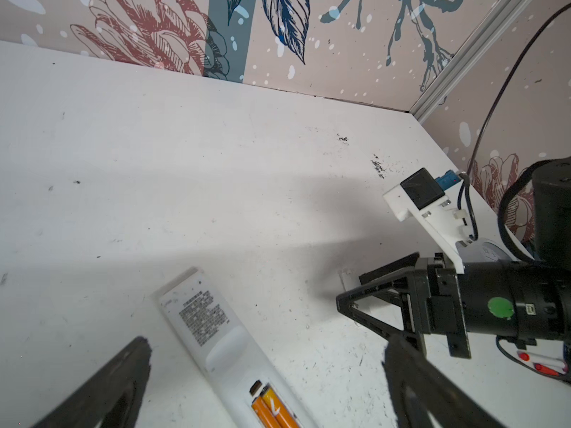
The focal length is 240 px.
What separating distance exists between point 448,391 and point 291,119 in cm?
47.9

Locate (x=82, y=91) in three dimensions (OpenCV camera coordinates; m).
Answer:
(-0.299, -0.169, 0.327)

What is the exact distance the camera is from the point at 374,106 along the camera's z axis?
0.676 m

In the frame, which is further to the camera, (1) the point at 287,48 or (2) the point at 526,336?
(1) the point at 287,48

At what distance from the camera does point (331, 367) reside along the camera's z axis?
0.258m

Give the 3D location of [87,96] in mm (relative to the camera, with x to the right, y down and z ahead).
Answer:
(-288, -160, 325)

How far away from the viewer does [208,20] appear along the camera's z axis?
42.9 centimetres

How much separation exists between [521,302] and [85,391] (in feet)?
0.877

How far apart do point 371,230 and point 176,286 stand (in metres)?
0.299

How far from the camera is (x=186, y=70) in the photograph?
47.5 cm

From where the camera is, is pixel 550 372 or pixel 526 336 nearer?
pixel 526 336

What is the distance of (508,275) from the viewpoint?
0.209 meters

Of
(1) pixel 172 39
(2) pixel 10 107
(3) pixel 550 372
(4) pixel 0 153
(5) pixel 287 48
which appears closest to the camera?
(4) pixel 0 153

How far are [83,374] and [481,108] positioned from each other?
2.914ft

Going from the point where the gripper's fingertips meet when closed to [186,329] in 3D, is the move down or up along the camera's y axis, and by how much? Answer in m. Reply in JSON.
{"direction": "down", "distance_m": 0.046}

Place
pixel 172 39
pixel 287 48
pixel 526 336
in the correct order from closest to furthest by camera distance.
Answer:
pixel 526 336, pixel 172 39, pixel 287 48

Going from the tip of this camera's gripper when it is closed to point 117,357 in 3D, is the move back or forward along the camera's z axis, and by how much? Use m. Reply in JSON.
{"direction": "back", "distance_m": 0.019}

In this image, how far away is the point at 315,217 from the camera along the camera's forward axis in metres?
0.366

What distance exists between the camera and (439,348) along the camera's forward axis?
1.063 ft

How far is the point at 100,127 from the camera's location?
30.5 centimetres

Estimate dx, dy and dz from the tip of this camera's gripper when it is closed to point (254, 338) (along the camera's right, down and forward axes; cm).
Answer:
(-2.3, 6.8, 14.8)

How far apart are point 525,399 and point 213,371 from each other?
393mm

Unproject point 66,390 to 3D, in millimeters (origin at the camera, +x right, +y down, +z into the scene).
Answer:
(-165, 124, 170)

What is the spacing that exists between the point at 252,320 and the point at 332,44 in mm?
566

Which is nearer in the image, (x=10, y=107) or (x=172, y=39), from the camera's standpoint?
(x=10, y=107)

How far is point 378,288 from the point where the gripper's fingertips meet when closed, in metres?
0.157

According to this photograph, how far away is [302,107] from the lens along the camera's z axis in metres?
0.533
